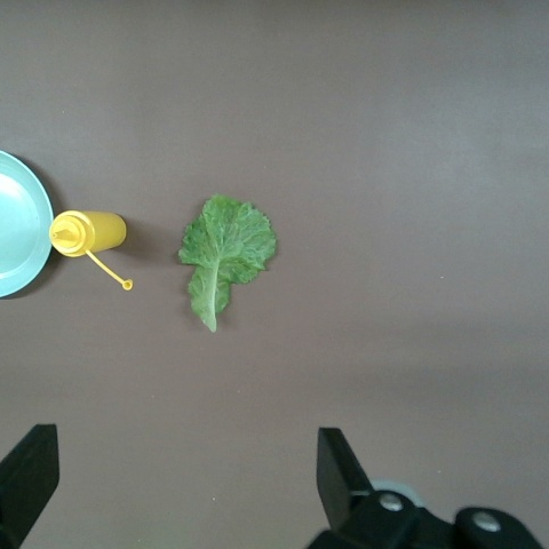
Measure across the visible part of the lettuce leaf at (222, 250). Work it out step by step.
True span ≈ 14.4 cm
Edge pixels: (188, 294), (256, 208)
Span in pixels = √((256 − 188)² + (294 − 208)²) = 110 px
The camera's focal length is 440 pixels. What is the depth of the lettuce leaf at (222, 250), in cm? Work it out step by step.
Distance = focal length × true span ÷ span in pixels = 440 × 14.4 ÷ 110 = 57.6 cm
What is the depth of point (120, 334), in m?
0.615
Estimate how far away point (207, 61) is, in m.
0.559
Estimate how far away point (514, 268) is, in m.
0.582
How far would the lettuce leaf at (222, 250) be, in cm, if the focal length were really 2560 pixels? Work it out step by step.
Distance = focal length × true span ÷ span in pixels = 2560 × 14.4 ÷ 110 = 335.1 cm
